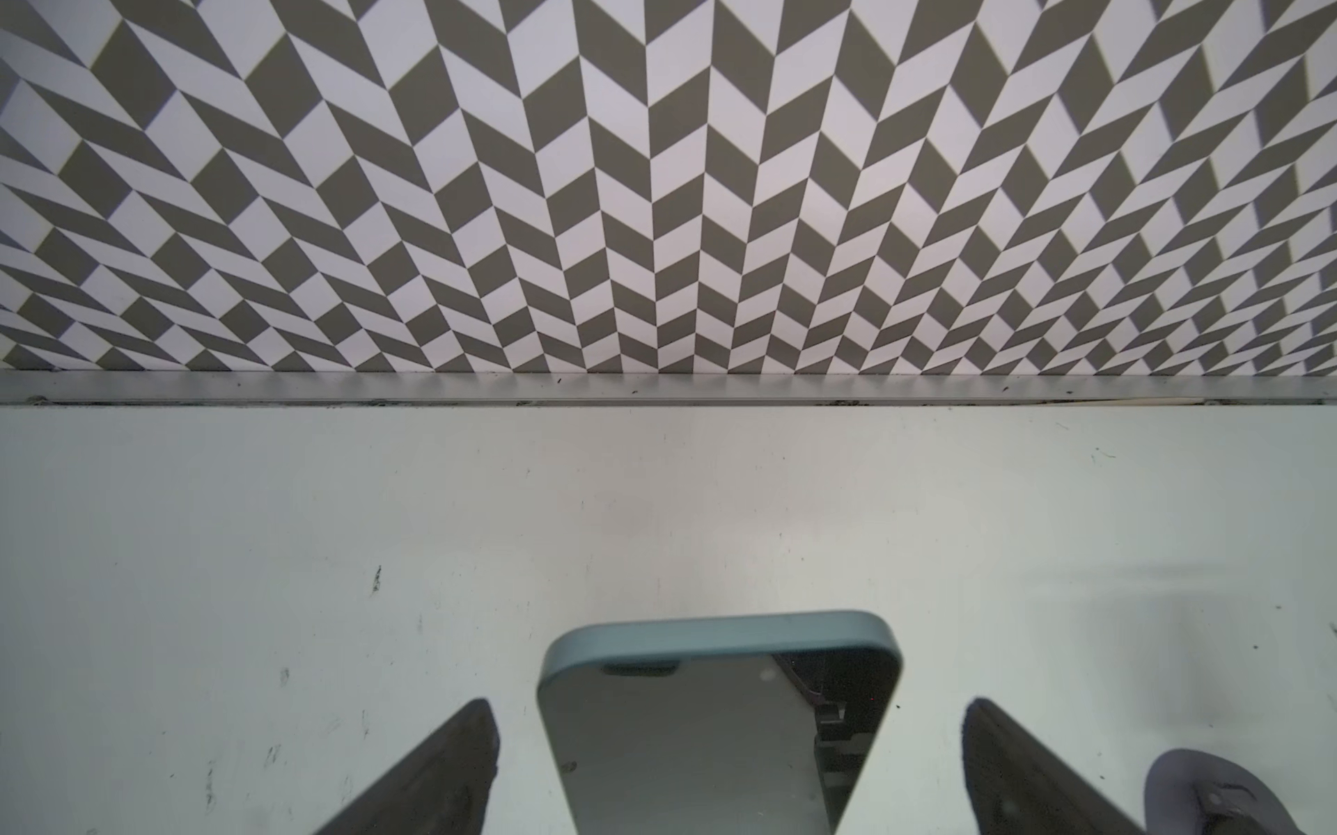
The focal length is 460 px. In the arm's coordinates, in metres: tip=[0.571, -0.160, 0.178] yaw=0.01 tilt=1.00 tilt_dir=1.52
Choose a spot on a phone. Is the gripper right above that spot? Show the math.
Phone: at (675, 685)
Where the gripper would land: (682, 739)
Gap right in the picture ≈ -0.007 m
Gap up in the picture ≈ 0.006 m
Picture right, in the arm's axes = (cos(yaw), sin(yaw)) = (cos(0.01), sin(0.01)) = (1.000, 0.010)
Picture up, in the arm's axes = (-sin(yaw), cos(yaw)) = (-0.010, 1.000)
Move = gap right × picture right + gap up × picture up = -0.007 × (1.000, 0.010) + 0.006 × (-0.010, 1.000) = (-0.007, 0.006) m
New position = tip + move = (0.571, -0.160) + (-0.007, 0.006) = (0.564, -0.154) m
Length of the move = √((-0.007)² + 0.006²) = 0.009 m
Lined up (within 0.02 m)? 0.009 < 0.02, so yes
